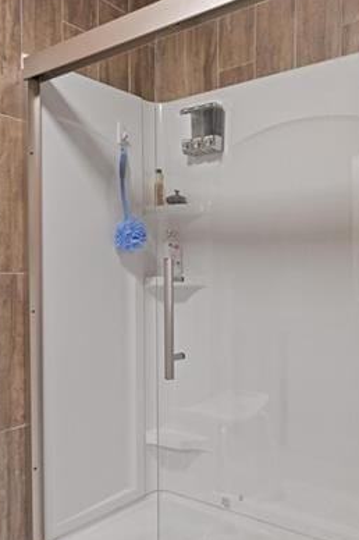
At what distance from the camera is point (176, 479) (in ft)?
6.65

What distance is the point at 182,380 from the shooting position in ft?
6.78

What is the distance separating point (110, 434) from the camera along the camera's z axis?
86.4 inches

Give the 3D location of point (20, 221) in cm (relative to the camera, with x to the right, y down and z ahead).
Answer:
(-56, -17, 193)

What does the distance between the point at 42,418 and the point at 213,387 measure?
0.65 metres

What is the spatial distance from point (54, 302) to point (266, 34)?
1.28 metres

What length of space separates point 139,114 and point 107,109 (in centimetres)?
14

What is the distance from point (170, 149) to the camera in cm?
214

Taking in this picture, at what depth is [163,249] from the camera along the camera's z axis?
6.99 ft

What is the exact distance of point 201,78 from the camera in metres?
2.15

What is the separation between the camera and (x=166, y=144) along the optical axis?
85.1 inches

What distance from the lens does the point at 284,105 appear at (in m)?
2.02

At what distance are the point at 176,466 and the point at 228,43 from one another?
1646mm

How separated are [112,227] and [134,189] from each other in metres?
0.18

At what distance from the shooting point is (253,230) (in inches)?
80.9

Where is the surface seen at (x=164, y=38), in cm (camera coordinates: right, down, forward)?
(-4, -72, 170)

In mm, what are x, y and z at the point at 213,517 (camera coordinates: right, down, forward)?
(128, 916, 1956)

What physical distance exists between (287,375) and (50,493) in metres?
0.98
